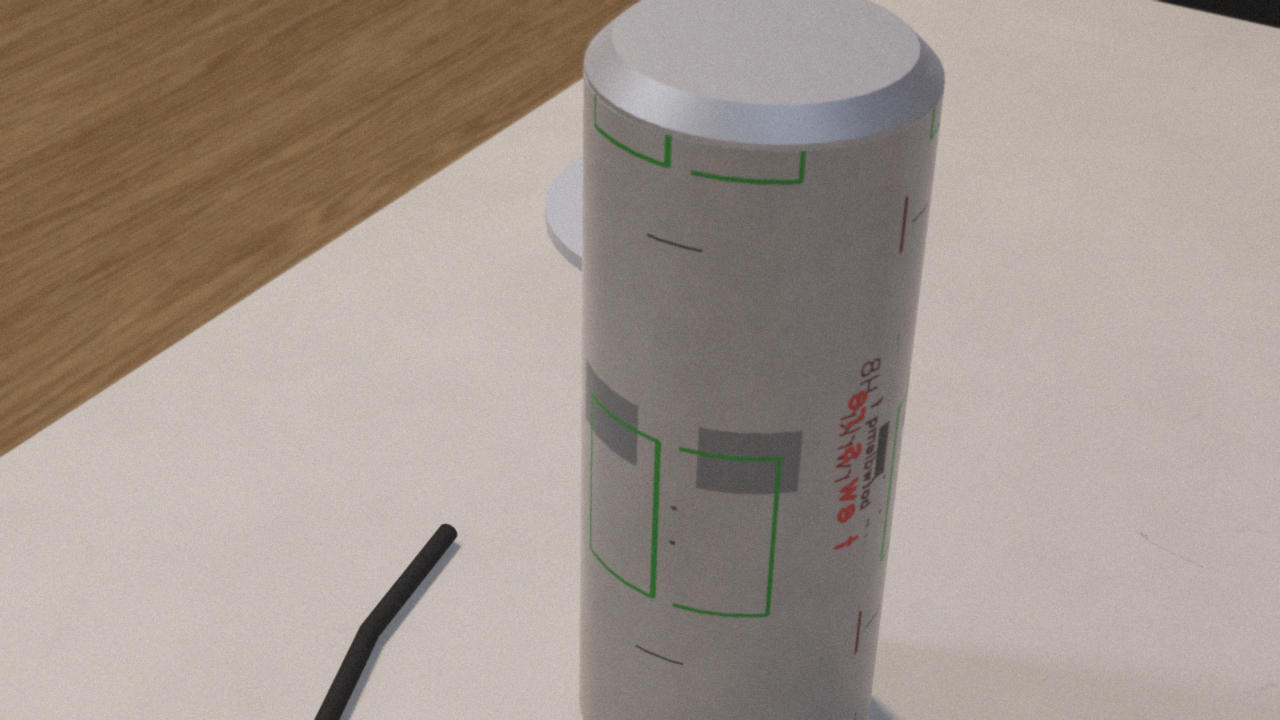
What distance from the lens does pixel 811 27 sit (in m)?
0.28

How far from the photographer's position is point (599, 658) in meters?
0.33

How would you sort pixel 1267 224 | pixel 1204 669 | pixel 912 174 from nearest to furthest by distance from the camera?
pixel 912 174, pixel 1204 669, pixel 1267 224

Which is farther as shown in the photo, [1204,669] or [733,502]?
[1204,669]

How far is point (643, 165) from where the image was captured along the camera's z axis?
266 mm

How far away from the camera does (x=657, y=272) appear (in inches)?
10.75

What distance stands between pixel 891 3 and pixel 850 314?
0.38 m

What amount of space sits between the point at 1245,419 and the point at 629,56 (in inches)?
8.79

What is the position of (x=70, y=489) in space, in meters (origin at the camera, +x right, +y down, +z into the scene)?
(-0.121, 0.027, 0.402)

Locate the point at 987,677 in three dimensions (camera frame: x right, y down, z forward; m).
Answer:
(0.066, 0.060, 0.360)

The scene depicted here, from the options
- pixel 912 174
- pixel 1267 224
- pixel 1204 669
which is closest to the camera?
pixel 912 174

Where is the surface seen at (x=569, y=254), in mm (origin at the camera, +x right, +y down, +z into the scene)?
(-18, -27, 486)

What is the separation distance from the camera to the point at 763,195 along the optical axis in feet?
0.86

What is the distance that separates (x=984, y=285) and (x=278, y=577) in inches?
7.88

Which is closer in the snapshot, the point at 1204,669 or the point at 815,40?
the point at 815,40

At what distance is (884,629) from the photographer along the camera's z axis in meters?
0.37

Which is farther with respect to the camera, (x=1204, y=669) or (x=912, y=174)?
(x=1204, y=669)

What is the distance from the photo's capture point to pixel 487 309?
46.7cm

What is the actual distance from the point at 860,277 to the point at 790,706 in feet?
0.27

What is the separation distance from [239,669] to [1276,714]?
0.19 m

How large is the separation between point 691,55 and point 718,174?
0.02 metres

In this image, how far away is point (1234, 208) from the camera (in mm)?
520

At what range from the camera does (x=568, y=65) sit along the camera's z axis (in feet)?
7.35
